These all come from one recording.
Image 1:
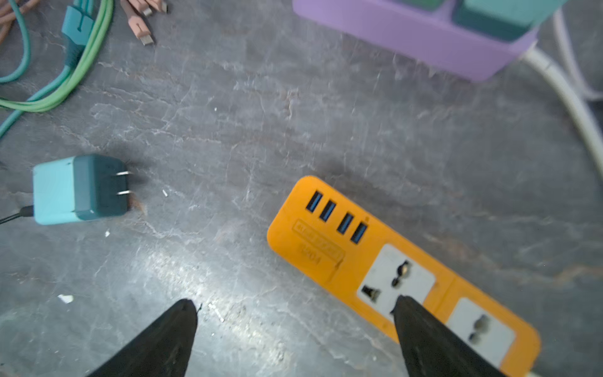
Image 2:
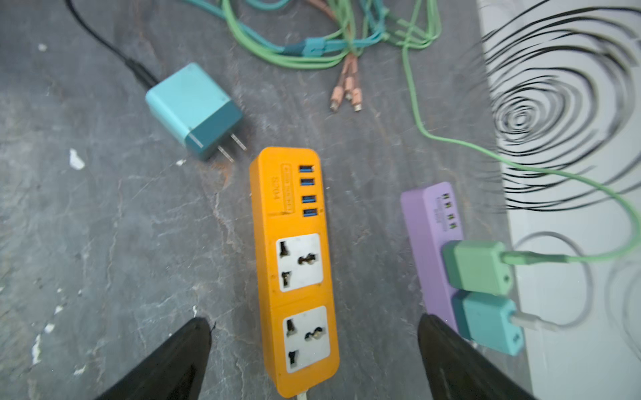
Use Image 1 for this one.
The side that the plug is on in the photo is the left.
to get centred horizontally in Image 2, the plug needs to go right.
